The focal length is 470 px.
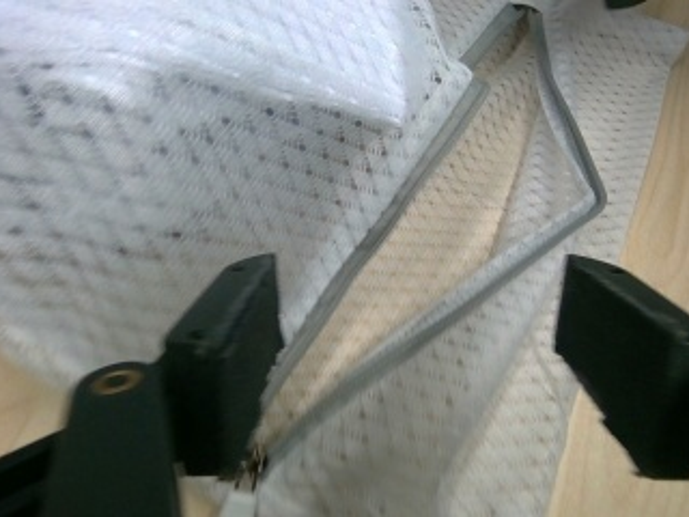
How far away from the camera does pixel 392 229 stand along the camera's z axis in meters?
0.175

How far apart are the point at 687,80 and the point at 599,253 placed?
0.125 m

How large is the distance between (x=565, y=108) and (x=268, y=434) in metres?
0.187

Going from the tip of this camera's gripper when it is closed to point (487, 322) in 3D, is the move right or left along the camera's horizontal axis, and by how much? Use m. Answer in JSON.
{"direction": "right", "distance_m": 0.032}

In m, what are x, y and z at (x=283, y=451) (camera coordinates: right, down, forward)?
(-0.018, 0.057, 0.139)

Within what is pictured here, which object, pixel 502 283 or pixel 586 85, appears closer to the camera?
pixel 502 283

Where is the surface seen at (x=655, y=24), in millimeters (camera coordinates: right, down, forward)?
(171, -128, 242)

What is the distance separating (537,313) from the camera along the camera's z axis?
0.531ft

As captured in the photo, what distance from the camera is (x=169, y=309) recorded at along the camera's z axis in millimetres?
148

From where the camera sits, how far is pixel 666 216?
184mm

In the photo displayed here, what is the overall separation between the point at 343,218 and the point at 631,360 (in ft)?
0.376

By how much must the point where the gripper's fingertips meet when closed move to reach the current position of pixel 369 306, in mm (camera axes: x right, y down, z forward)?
(-9, 9, 48)

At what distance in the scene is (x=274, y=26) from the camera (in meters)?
0.132

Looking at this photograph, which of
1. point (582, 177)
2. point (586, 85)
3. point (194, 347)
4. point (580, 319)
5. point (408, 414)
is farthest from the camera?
point (586, 85)

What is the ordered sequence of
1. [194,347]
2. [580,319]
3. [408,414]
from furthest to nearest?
[408,414], [580,319], [194,347]

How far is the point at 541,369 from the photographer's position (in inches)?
6.01

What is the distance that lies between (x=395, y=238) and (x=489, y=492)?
0.293 ft

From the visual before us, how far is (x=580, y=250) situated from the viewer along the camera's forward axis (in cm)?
17.4

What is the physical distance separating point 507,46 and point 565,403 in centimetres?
17.2

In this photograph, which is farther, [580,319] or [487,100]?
[487,100]

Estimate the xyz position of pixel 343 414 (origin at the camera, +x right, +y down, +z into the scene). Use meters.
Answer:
(0.000, 0.048, 0.144)

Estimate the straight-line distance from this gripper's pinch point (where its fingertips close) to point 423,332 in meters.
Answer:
0.049

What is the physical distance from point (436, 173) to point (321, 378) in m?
0.093

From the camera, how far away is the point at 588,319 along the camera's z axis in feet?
0.278

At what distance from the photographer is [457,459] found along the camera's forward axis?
0.139m

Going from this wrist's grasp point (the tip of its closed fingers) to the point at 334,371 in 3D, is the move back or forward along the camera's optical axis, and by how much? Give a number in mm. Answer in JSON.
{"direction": "forward", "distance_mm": 38}

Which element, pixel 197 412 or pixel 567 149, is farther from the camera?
pixel 567 149
